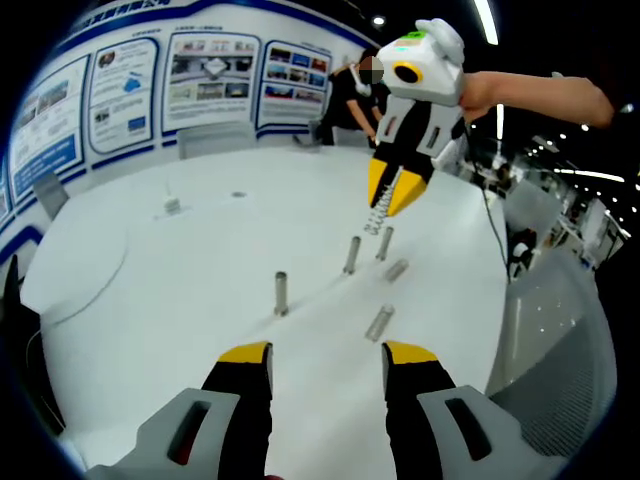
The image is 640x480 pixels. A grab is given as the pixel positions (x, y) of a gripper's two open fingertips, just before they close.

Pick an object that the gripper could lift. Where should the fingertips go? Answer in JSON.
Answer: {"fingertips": [[363, 346], [395, 305]]}

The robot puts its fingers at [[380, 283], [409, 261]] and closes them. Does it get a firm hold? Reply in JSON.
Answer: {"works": true}

